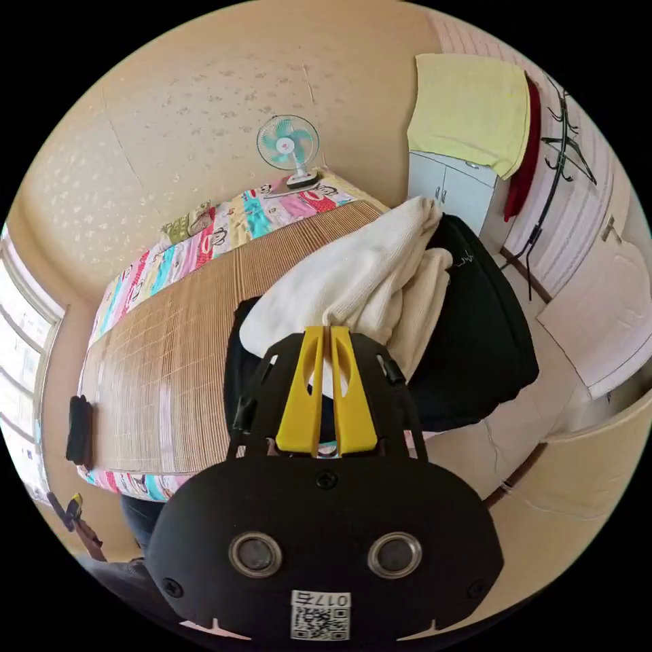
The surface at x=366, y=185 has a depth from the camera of 1.399 meters.
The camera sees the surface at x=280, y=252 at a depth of 0.735 meters.
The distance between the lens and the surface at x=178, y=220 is 1.037 meters.
